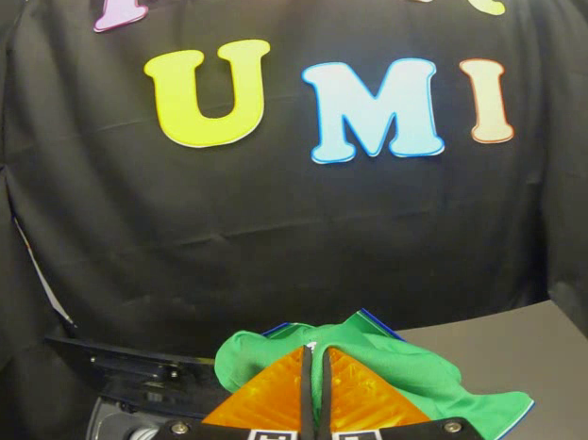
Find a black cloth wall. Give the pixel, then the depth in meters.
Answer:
(298, 227), 0.869 meters

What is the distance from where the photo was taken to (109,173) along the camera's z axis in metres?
0.715

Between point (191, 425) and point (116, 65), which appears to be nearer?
point (191, 425)

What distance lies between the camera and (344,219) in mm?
865

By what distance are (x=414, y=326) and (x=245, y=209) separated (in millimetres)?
761

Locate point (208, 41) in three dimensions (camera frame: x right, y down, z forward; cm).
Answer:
(-23.8, -53.2, 66.1)

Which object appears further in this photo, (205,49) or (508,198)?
(508,198)

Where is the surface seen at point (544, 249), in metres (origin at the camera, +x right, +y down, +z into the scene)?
(0.888, 0.121, 0.837)

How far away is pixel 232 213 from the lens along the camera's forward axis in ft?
2.761

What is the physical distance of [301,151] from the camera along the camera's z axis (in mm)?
808

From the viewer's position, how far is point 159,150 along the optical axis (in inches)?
29.46

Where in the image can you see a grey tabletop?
(542,368)

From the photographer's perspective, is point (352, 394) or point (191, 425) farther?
point (352, 394)

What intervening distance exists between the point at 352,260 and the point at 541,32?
1181mm

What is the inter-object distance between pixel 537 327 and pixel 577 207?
2.304 ft

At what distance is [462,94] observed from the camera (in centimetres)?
73.5

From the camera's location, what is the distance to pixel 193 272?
2.839ft

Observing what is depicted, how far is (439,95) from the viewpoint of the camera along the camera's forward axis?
29.03 inches

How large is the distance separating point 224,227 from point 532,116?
1.074 meters
